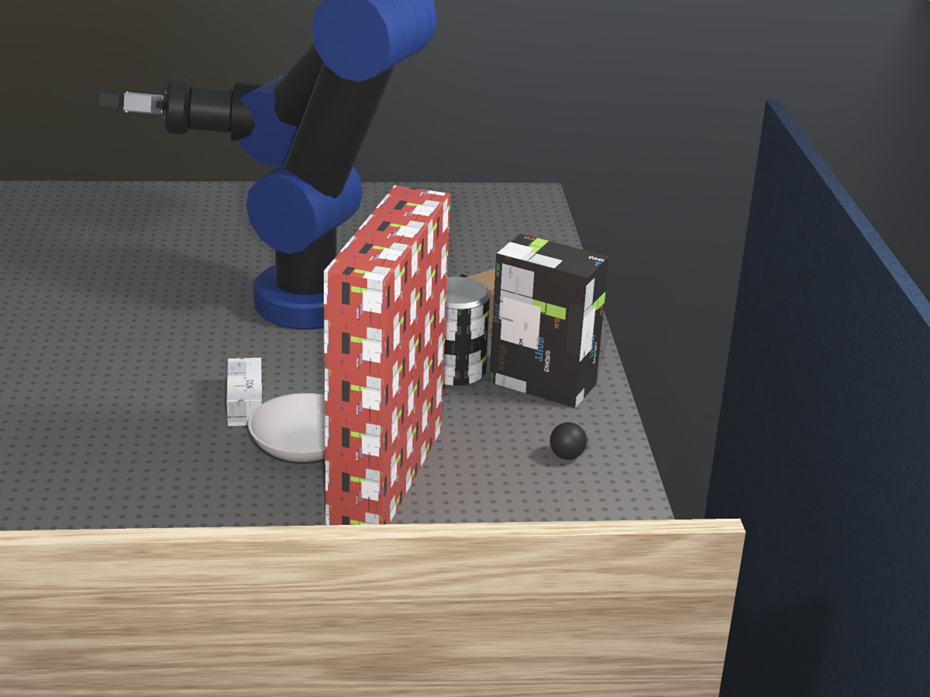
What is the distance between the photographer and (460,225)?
210.4 centimetres

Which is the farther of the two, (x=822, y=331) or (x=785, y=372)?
(x=785, y=372)

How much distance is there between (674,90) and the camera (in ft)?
17.181

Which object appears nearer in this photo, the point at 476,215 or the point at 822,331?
the point at 822,331

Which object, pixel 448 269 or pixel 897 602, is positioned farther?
pixel 448 269

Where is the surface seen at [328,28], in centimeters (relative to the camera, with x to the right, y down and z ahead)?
(-14.8, -34.7, 162.3)

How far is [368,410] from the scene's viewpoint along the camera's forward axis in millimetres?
1404

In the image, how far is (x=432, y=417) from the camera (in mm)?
1594

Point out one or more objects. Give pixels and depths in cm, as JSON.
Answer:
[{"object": "bowl", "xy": [291, 427], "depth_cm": 162.8}, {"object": "box", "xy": [547, 319], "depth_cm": 165.9}]

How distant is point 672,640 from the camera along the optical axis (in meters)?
1.353

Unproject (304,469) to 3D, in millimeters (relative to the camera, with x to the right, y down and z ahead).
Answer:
(-168, 127, 1568)

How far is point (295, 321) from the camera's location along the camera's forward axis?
5.965 ft

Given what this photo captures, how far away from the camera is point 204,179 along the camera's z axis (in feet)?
14.461

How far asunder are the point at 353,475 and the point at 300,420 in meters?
0.208

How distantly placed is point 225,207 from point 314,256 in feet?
1.204

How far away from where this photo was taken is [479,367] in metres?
1.720

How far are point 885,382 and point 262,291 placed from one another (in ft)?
2.469

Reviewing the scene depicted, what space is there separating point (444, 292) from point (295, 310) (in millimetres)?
320
